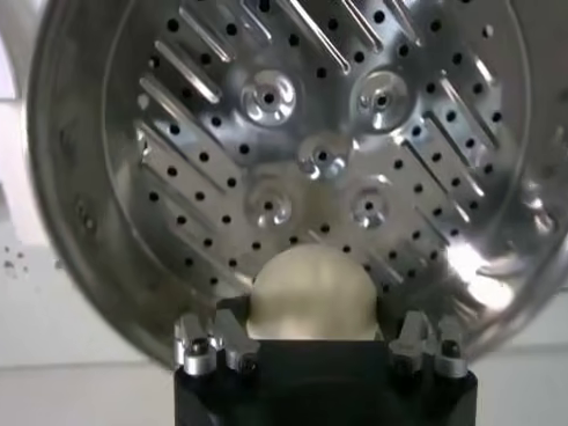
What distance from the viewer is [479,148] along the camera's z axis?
25.5cm

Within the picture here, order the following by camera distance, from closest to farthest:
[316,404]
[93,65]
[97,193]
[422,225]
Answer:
[316,404] < [93,65] < [97,193] < [422,225]

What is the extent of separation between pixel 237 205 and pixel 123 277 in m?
0.087

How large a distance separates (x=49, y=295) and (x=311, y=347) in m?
0.423

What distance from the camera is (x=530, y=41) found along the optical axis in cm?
21.7

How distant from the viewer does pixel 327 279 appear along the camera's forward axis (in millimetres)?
229

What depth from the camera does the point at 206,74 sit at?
234 millimetres

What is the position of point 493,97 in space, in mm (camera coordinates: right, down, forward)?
(135, -74, 243)

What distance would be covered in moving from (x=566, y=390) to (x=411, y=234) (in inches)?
14.33

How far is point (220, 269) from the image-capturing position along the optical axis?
0.966 feet

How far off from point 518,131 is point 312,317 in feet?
0.589

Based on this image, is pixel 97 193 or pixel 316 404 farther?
pixel 97 193

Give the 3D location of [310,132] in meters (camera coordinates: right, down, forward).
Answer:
(0.018, -0.052, 0.251)

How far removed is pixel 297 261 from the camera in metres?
0.236

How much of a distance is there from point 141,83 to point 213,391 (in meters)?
0.184

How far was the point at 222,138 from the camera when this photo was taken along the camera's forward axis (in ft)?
0.822

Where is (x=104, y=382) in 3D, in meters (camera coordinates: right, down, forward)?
(-0.244, 0.231, 0.523)

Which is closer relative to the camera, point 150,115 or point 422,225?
point 150,115

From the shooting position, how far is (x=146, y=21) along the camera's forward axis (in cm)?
22.0

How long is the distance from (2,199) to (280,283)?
0.349 metres

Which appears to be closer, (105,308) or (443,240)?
(105,308)

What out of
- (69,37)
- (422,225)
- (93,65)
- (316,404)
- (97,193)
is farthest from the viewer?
(422,225)

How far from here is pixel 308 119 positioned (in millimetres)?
248
